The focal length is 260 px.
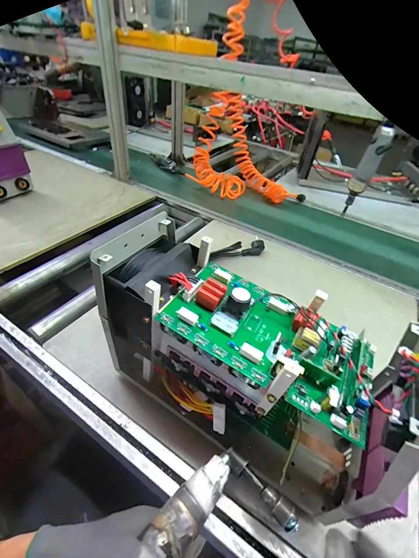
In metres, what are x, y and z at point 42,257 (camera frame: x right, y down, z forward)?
(-0.422, -0.055, 0.662)

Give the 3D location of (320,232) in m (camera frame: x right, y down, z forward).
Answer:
(0.376, -0.159, 0.888)

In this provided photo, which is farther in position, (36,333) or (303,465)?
(36,333)

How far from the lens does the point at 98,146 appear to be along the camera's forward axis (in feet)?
4.053

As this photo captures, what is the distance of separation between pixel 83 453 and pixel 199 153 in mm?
1224

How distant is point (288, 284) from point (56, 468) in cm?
101.5

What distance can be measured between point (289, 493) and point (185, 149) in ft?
4.336

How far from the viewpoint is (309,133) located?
115.9 cm

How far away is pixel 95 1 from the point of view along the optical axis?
2.367 ft

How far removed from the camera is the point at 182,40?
0.726 metres

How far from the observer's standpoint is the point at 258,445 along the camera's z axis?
0.366 metres

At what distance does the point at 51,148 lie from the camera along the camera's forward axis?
1.122 metres

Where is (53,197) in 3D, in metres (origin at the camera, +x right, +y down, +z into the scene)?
(-0.502, -0.262, 0.839)

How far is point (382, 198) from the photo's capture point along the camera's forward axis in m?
1.147

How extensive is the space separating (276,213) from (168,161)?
54.5cm

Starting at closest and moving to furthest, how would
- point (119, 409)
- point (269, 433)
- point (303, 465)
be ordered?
point (269, 433) → point (303, 465) → point (119, 409)

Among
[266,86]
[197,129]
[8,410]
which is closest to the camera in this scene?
[266,86]

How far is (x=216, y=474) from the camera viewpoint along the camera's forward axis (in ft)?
0.971

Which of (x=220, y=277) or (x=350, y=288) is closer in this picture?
(x=220, y=277)

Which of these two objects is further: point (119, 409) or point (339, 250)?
point (339, 250)

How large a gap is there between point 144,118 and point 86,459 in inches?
73.09

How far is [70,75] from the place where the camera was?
6.318 feet

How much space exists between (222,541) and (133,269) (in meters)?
0.338
